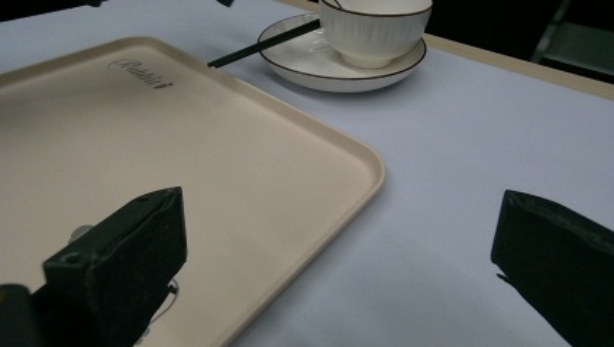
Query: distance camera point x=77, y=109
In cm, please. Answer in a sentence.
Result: Relative to the camera, point x=77, y=109 sits at a depth of 30.3 centimetres.
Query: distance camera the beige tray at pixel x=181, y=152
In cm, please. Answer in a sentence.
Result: Relative to the camera, the beige tray at pixel x=181, y=152 sits at a depth of 25.7 centimetres.
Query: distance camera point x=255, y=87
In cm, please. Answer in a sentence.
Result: Relative to the camera, point x=255, y=87 sits at a depth of 30.5 centimetres.
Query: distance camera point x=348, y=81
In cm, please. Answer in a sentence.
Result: Relative to the camera, point x=348, y=81 sits at a depth of 28.6 centimetres.
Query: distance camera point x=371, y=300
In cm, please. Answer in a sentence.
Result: Relative to the camera, point x=371, y=300 sits at a depth of 17.4 centimetres.
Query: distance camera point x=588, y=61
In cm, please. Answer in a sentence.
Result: Relative to the camera, point x=588, y=61 sits at a depth of 137.3 centimetres.
